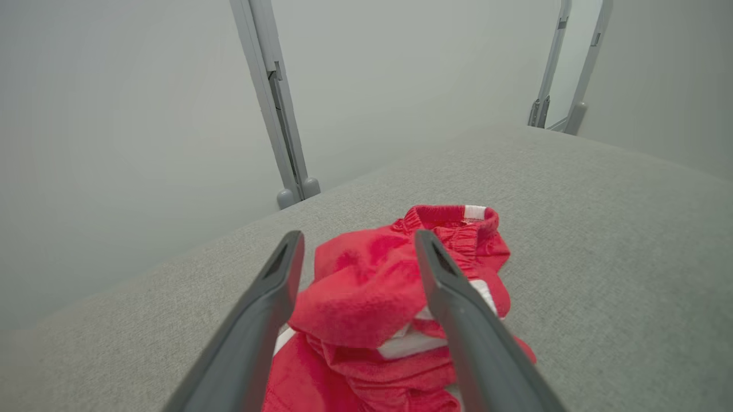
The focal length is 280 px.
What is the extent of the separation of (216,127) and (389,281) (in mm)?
526

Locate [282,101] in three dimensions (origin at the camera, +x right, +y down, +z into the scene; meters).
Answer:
(-0.173, -0.241, 0.576)

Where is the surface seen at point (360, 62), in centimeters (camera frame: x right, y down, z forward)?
(-1.3, -35.1, 62.6)

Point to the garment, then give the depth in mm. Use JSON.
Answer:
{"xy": [367, 297], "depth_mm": 122}

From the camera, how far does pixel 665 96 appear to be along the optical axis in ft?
2.481

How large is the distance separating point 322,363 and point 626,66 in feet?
3.840

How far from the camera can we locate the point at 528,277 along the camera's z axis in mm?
238

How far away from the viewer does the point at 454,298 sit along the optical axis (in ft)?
0.247

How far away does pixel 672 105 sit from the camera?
0.750 metres

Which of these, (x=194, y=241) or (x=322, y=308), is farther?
(x=194, y=241)

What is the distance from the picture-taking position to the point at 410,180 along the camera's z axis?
1.313 feet

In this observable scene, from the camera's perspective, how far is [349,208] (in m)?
0.355

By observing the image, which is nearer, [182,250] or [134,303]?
[134,303]

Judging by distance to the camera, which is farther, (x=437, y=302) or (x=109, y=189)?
(x=109, y=189)

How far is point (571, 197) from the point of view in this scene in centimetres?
33.0

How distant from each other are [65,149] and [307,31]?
0.451m

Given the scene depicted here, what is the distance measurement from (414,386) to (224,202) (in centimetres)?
56.3

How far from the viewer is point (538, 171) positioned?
0.384 m
